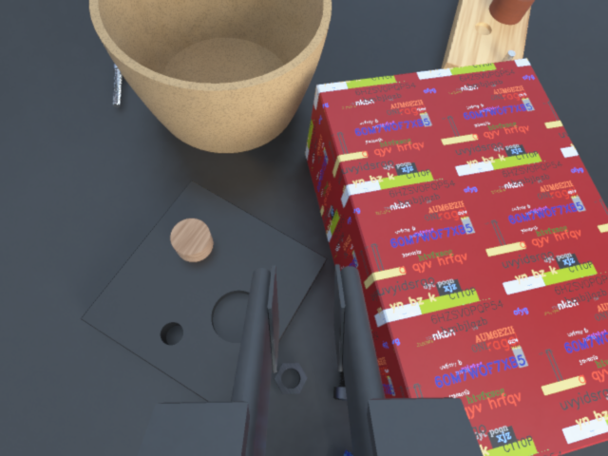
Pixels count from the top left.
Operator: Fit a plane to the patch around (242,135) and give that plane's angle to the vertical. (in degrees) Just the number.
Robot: 12
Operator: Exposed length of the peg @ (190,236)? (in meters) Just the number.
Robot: 0.014
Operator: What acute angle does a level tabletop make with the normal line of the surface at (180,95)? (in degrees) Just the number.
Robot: 3
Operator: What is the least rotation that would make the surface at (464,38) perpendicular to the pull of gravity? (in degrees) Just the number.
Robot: 0
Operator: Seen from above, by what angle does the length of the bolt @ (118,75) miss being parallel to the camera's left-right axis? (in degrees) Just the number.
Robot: 84
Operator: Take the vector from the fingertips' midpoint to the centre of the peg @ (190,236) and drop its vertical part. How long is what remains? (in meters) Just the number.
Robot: 0.079
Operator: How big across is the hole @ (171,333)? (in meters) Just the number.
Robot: 0.013
